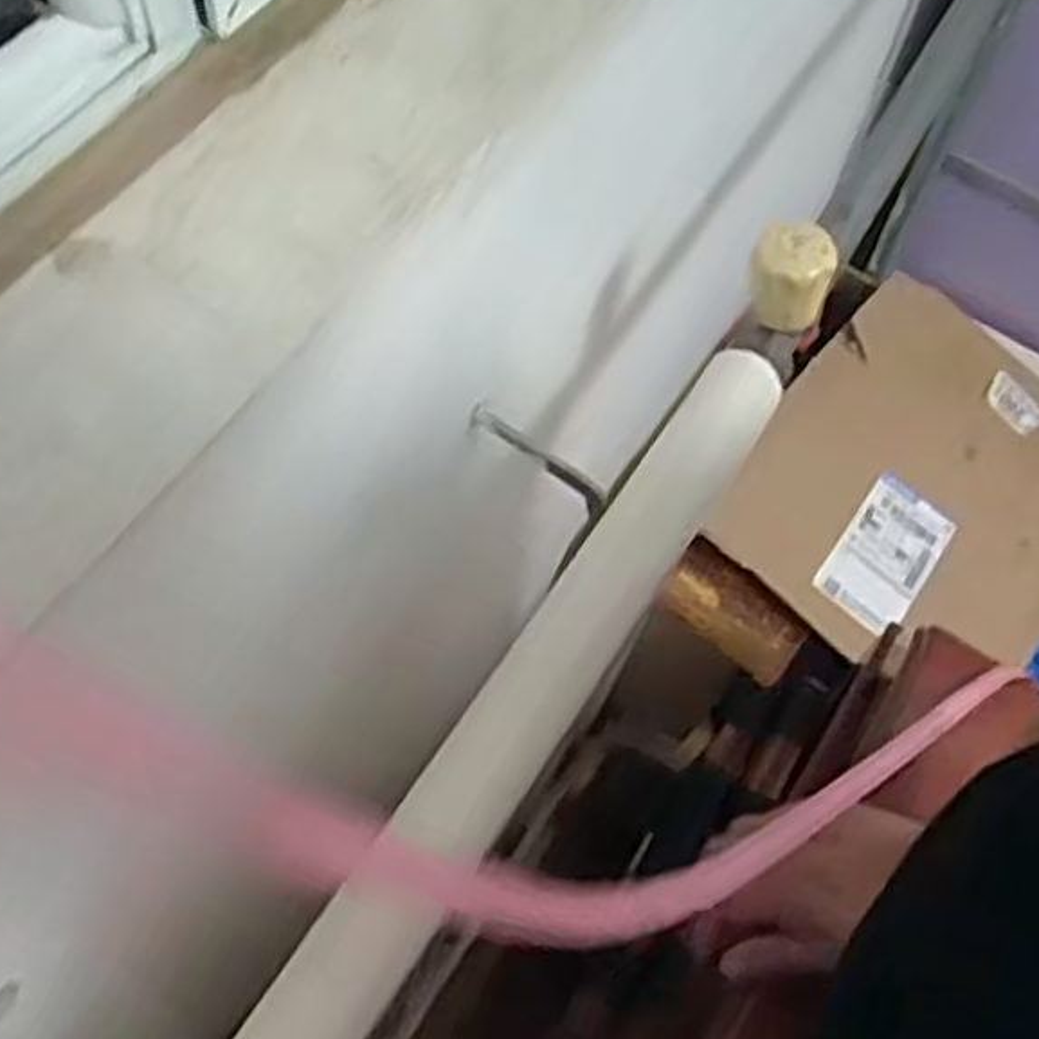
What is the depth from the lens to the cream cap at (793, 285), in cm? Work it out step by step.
Edge pixels: (793, 222), (793, 335)
Real size across the line of sight ≈ 5.4 cm
Apparent size = 335 − 222 = 113 px
Focal length ≈ 1200 px
Distance from the camera = focal length × real size / apparent size = 1200 × 5.4 / 113 = 57.3 cm
